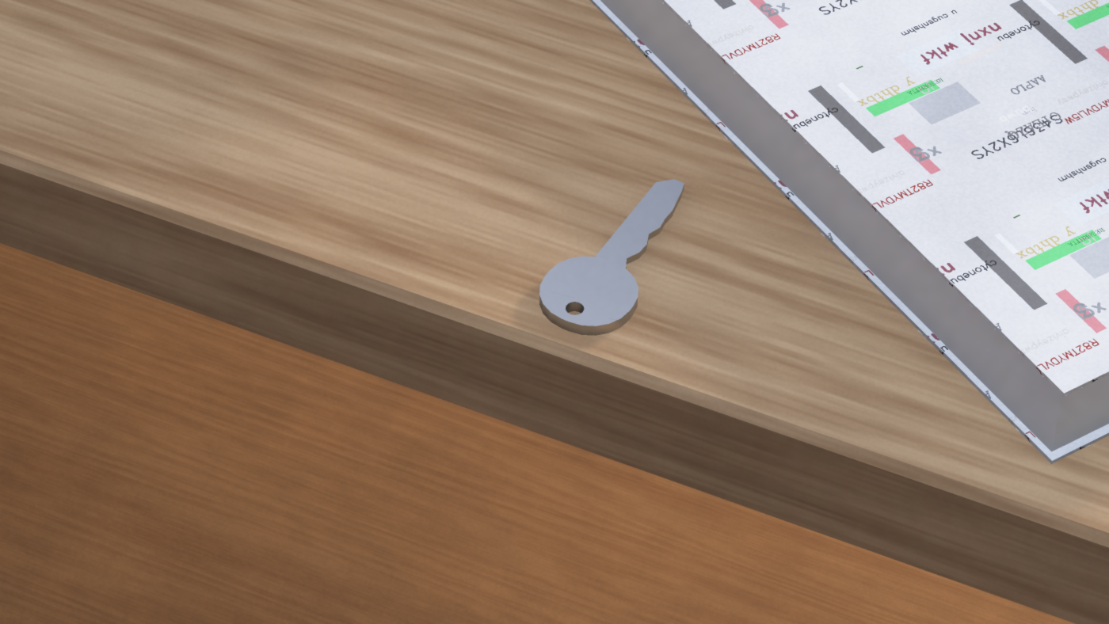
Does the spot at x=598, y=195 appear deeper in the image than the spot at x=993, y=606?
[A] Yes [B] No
[B] No
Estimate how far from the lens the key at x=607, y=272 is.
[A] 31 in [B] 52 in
[A] 31 in
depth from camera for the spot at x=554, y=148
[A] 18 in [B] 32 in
[B] 32 in
